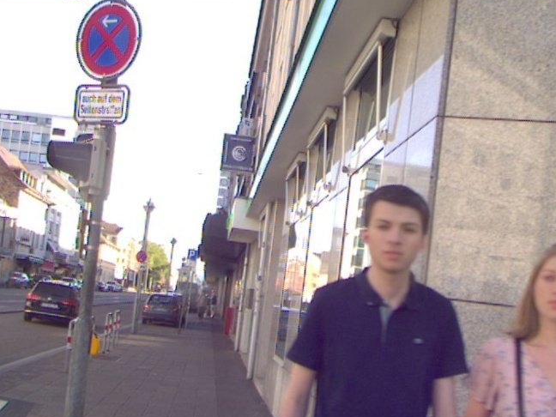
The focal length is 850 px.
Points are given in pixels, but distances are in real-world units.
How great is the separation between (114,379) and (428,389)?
1229cm

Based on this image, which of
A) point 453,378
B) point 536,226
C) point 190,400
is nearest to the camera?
point 453,378

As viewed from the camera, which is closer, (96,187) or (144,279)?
(96,187)

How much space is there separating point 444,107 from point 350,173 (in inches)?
105

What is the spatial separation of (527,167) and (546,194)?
6.0 inches

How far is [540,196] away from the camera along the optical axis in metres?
4.03

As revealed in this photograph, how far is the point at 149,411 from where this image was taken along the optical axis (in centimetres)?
1034

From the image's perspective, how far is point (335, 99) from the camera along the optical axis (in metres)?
7.70

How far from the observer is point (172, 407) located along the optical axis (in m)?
11.0

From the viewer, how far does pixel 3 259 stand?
79.1 metres

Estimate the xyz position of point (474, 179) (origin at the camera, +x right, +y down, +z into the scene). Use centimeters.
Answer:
(96, -13, 413)

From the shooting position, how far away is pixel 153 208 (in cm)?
2939

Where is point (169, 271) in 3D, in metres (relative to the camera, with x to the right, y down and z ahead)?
(-6.01, 3.42, 47.06)

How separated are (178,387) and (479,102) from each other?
1048 centimetres

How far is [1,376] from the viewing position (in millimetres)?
12589

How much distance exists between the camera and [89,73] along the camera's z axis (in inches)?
284

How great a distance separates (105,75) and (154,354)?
15092 millimetres

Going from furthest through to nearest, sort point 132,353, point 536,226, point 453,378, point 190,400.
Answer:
point 132,353
point 190,400
point 536,226
point 453,378

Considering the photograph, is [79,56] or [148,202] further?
[148,202]

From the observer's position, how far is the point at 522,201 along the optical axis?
158 inches

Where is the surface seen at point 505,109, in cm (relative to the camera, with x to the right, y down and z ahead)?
(110, -45, 411)

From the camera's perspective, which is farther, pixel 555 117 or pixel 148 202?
pixel 148 202

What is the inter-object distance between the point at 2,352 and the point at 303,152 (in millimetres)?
9402
